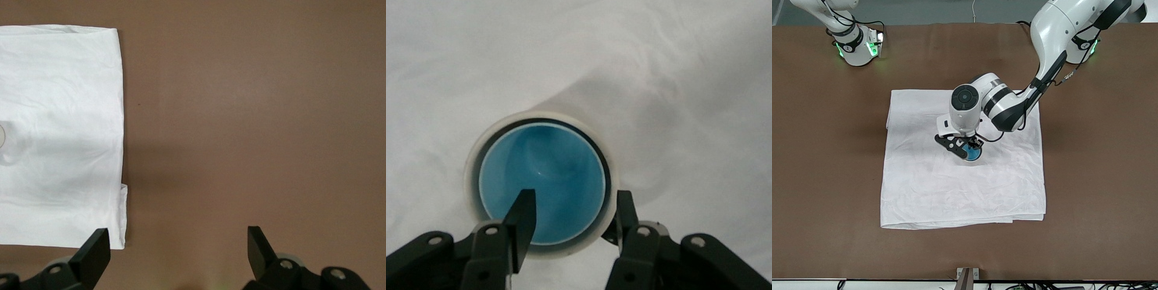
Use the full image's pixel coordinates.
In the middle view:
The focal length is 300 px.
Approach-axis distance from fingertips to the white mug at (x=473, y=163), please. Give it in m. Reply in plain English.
For the fingertips to be even with the white mug at (x=473, y=163), the arm must advance 0.018 metres.

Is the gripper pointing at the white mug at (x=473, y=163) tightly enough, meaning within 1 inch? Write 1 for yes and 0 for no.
0

